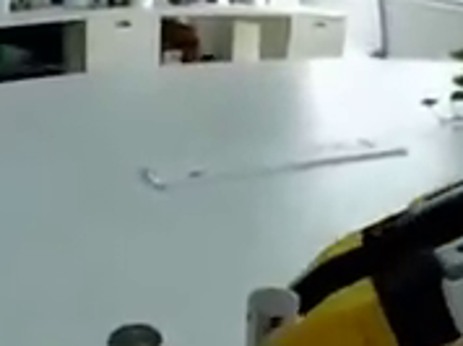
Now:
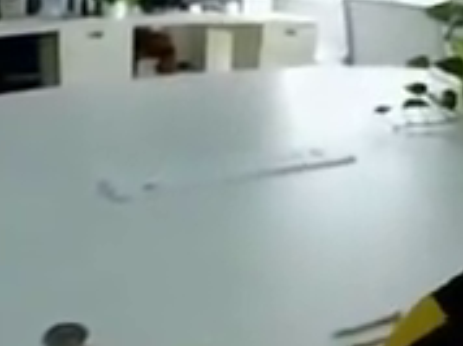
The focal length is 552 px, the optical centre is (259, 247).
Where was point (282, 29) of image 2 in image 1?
[310, 22]
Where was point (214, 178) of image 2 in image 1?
[263, 167]
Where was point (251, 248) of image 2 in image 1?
[310, 241]
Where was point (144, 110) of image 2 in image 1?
[181, 97]
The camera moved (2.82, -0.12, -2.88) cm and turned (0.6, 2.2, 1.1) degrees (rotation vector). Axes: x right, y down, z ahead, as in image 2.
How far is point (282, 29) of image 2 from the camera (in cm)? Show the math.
Same point in image 1: (310, 22)
Lens distortion: too large to triangulate
Estimated depth ≈ 329.4 cm
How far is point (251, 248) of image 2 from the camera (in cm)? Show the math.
Same point in image 1: (310, 241)
Lens distortion: small
Without the rotation = (310, 241) rotated by (-0.6, -2.2, -1.1) degrees = (289, 246)
Shift in x = 289 − 251 = 38 px
Pixels from centre = 289 − 259 = 30 px
Depth = (focal length × move right − pixels from centre × move ahead) ÷ shift = (552 × 2.82 − 30 × (-2.88)) ÷ 38 = (1556.64 − (-86.4)) ÷ 38 = 1643.04 ÷ 38 = 43.2 cm
